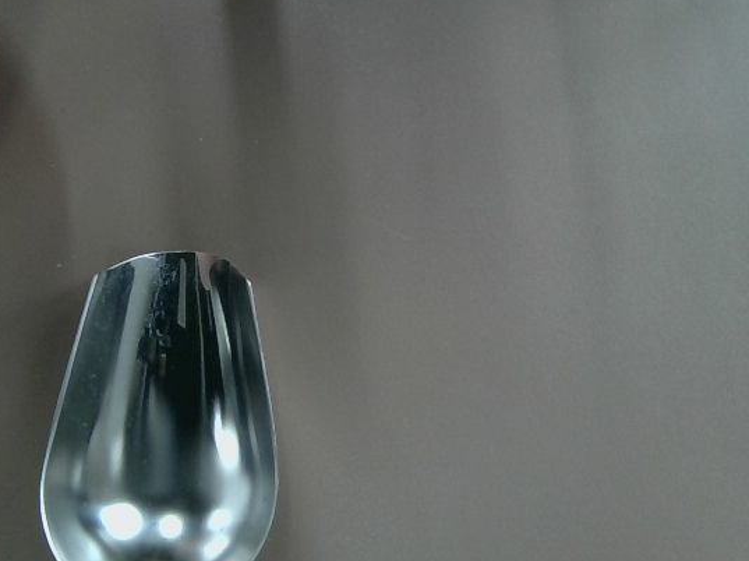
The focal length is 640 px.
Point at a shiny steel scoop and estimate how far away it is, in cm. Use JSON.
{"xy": [158, 491], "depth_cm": 26.9}
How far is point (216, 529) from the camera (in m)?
0.268
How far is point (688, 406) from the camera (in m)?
0.296
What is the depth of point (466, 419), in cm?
30.0
